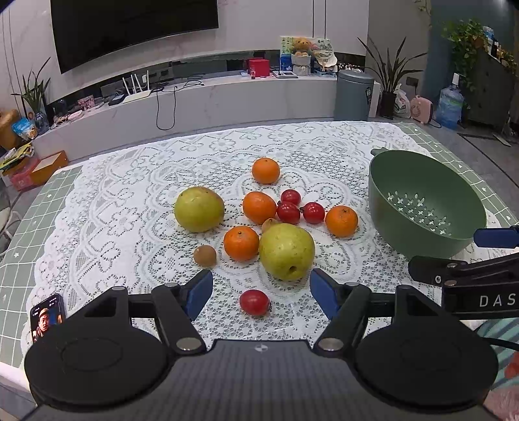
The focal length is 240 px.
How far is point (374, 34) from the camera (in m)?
1.39
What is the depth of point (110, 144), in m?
1.43
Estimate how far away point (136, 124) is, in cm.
139.1
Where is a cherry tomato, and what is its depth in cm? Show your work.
Pixel: (255, 303)
Edge pixels: (239, 299), (269, 305)
Size in pixels = √((269 − 239)² + (305 − 299)²) = 31 px
Actual size ≈ 3.2 cm
Depth = focal length × actual size / size in pixels = 240 × 3.2 / 31 = 24.8 cm
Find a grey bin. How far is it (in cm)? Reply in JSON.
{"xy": [354, 85], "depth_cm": 127.9}
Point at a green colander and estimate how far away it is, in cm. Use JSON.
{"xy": [424, 209], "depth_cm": 35.1}
